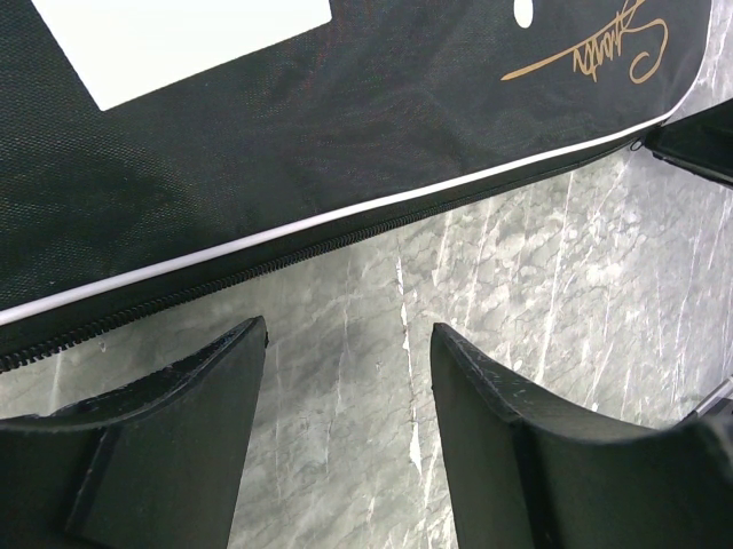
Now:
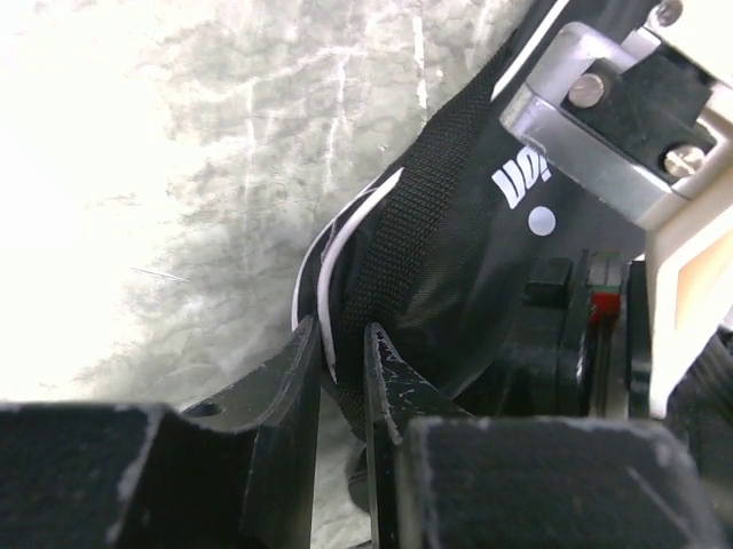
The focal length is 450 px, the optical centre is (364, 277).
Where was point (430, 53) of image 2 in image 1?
[407, 281]
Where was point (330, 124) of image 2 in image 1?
[338, 358]
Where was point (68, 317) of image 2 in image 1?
out of view
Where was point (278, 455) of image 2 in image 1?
on the gripper
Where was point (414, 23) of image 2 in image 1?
[395, 262]
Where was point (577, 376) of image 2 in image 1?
out of view
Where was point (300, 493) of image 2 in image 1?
on the gripper
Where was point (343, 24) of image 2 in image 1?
[344, 277]
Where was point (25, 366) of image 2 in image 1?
out of view
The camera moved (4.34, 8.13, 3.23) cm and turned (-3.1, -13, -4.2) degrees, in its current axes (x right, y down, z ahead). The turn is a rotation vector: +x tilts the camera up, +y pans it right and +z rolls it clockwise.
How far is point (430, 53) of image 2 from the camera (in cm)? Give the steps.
Same point in image 1: (407, 281)
Lens distortion: small
Without the rotation = (407, 281) rotated by (3.1, 13, 4.2) degrees = (515, 263)
Parallax in y = 263 - 53 = 210 px
Pixels from centre = 263 - 277 = -14 px
Depth = (focal length * move down - pixels from centre * move ahead) / parallax = (450 * 8.13 - (-14) * 3.23) / 210 = (3658.5 - (-45.22)) / 210 = 3703.72 / 210 = 17.6 cm
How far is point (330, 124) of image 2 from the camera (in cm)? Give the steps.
Same point in image 1: (338, 358)
Lens distortion: small
Without the rotation = (338, 358) rotated by (3.1, 13, 4.2) degrees = (436, 335)
Parallax in y = 335 - 124 = 211 px
Pixels from centre = 335 - 277 = 58 px
Depth = (focal length * move down - pixels from centre * move ahead) / parallax = (450 * 8.13 - 58 * 3.23) / 211 = (3658.5 - 187.34) / 211 = 3471.16 / 211 = 16.5 cm
